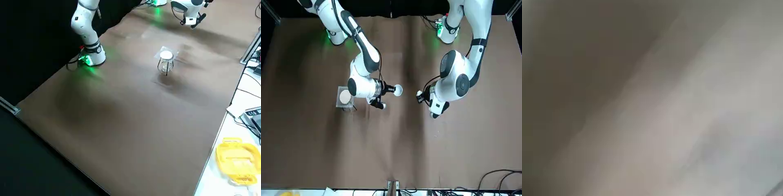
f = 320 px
Along the camera's viewing axis, pixel column 764, row 172 is 48.2cm out.
A string stretched from pixel column 541, row 84 to pixel column 621, row 50 would measure 9.3cm.
The z-distance from the camera to pixel column 676, row 50 is 36.4cm.
Relative to the camera, pixel column 621, row 50 sits at a depth of 34.6cm.
The camera sees pixel column 541, row 84 at a depth of 33.5cm.
In this image, the depth of pixel column 562, row 158 is roughly 37.9cm.
Pixel column 629, row 13 and pixel column 562, row 158 are 18.5cm apart.
